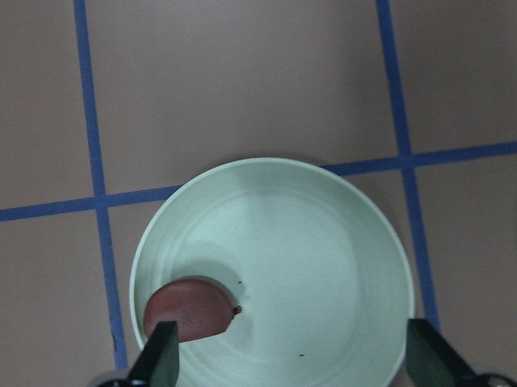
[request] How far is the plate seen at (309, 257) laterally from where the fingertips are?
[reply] Close to 1.0 in right.
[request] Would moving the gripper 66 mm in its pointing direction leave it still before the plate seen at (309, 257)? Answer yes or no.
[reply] yes
